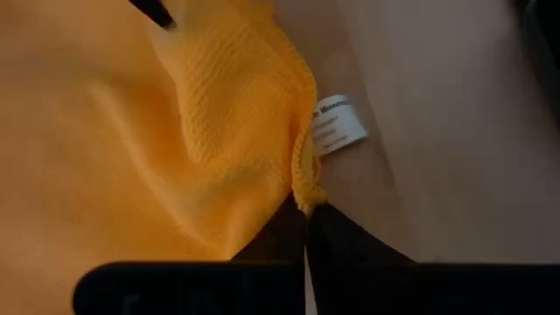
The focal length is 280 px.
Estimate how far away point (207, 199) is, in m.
0.117
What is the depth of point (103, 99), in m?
0.149
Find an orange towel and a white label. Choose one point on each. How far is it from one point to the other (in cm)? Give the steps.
Orange towel: at (156, 156), depth ≈ 13.1 cm
White label: at (337, 128), depth ≈ 12.1 cm
Offset across the image ≈ 8.3 cm
Depth offset = 13.1 − 12.1 = 1.0 cm
Total distance = √(offset across the image² + depth offset²) = √(8.3² + 1.0²) = 8.4 cm
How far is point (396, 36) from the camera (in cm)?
12.2
